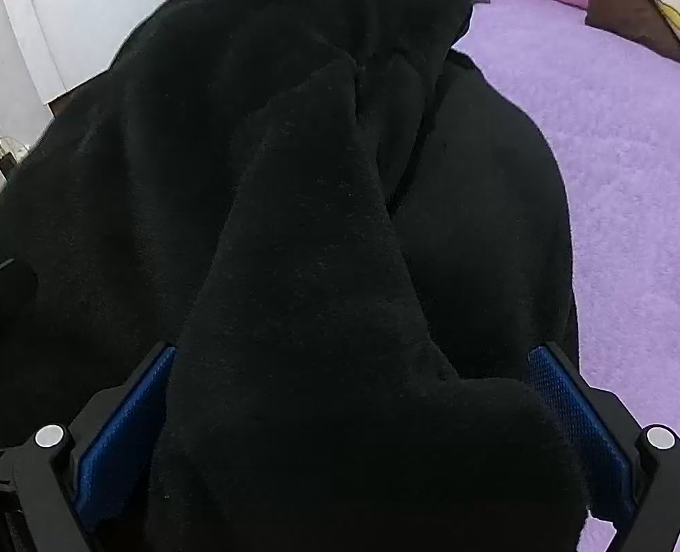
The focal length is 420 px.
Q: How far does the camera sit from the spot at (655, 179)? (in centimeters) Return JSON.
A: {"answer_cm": 29.6}
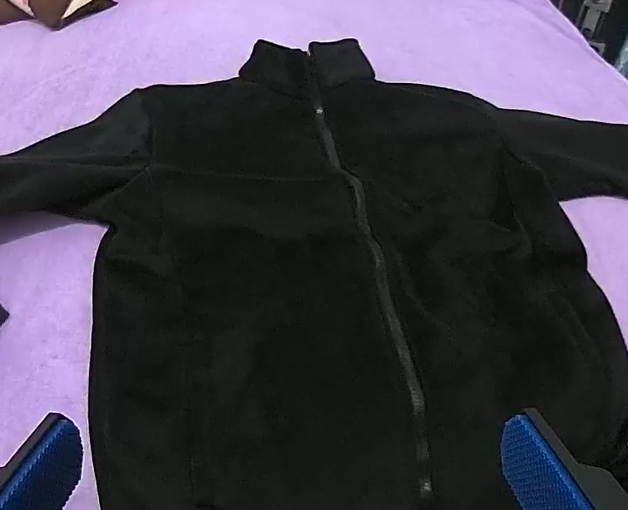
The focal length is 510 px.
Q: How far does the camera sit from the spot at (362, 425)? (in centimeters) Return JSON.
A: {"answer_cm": 42.4}
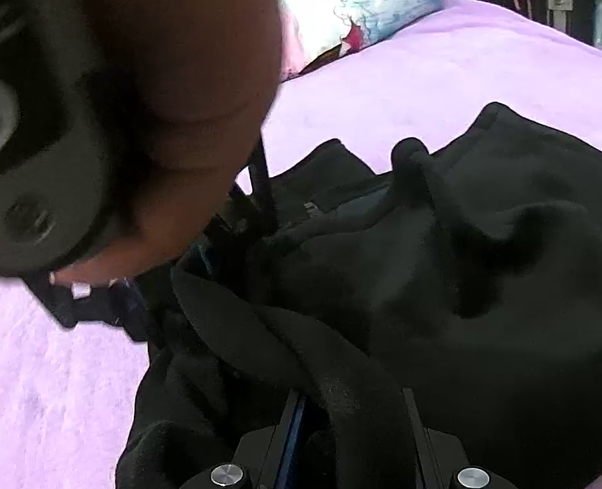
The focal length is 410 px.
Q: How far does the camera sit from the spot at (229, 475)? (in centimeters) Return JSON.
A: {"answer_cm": 7.2}
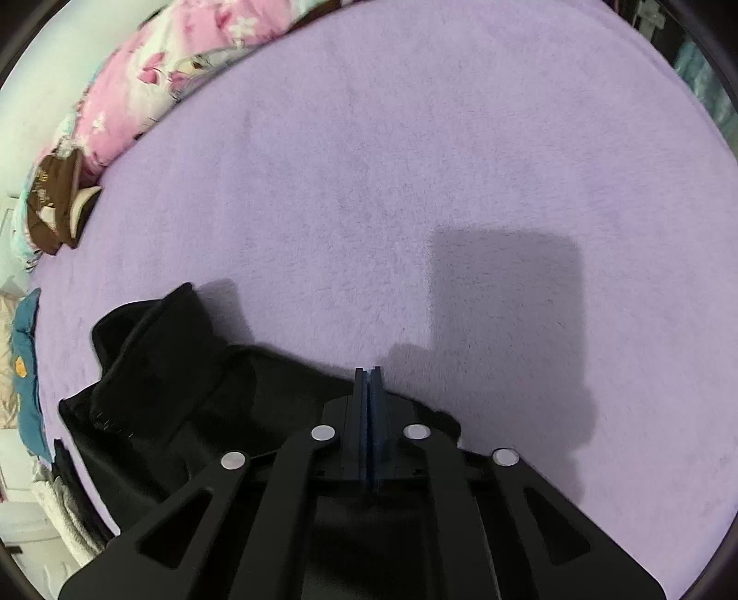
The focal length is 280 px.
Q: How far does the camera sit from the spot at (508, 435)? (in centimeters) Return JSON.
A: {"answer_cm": 13.7}
